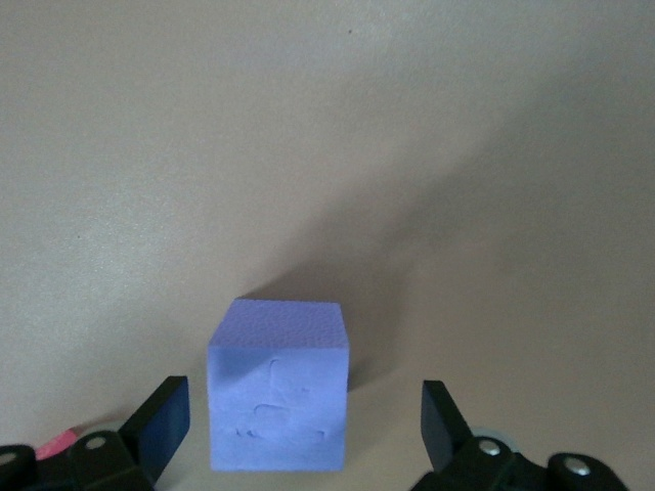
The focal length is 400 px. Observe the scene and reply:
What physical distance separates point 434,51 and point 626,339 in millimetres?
200

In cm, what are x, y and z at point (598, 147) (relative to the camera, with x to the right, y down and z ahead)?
(14.1, -5.4, 20.7)

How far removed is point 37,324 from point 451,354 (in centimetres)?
23.4

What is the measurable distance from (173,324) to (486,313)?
17.7cm

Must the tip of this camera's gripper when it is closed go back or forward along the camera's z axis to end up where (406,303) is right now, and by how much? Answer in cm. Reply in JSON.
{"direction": "forward", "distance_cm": 5.8}

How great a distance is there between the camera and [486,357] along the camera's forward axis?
0.764ft

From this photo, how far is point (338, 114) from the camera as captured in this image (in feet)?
0.649

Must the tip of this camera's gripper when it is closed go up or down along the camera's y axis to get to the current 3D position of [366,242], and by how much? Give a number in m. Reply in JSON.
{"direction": "up", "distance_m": 0.066}

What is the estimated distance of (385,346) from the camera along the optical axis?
0.749 ft

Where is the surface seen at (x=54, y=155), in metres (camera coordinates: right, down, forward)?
(-0.139, -0.047, 0.197)

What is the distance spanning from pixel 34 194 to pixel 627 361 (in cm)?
34.7

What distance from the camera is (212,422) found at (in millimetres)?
167

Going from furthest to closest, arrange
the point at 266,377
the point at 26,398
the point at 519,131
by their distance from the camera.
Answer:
the point at 26,398 → the point at 519,131 → the point at 266,377

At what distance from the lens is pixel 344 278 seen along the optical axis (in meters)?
0.218

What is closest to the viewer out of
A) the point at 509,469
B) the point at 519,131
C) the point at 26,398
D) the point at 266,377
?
the point at 509,469

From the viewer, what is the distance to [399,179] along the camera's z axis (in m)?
0.207

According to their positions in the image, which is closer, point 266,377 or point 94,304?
point 266,377

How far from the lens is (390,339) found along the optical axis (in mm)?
227

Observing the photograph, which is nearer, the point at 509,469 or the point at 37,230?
the point at 509,469

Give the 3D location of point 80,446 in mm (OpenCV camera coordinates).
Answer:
(-65, 51, 102)

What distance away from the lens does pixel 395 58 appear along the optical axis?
19.3cm

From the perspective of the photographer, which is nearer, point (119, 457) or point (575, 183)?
point (119, 457)

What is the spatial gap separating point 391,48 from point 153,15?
11.4cm

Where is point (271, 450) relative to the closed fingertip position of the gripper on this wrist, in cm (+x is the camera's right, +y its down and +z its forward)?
(-1.5, 2.5, 0.7)

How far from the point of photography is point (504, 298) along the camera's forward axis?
225 millimetres

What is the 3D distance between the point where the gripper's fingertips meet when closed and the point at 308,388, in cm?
0.5

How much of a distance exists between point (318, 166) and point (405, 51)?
70 millimetres
